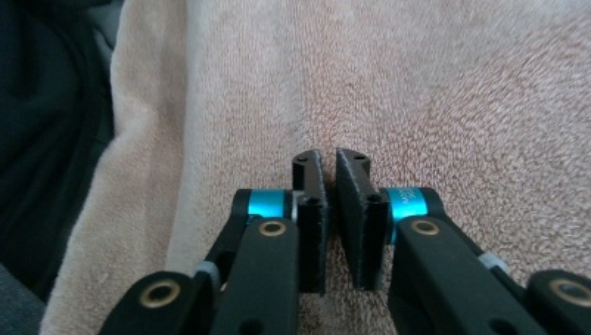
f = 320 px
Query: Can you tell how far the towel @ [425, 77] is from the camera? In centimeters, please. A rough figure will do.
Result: 13 cm
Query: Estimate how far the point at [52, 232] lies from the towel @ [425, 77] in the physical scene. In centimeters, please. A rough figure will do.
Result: 23 cm
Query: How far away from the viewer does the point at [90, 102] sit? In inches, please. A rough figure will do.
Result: 9 in
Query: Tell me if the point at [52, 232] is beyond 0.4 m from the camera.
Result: no
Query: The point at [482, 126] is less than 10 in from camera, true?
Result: yes
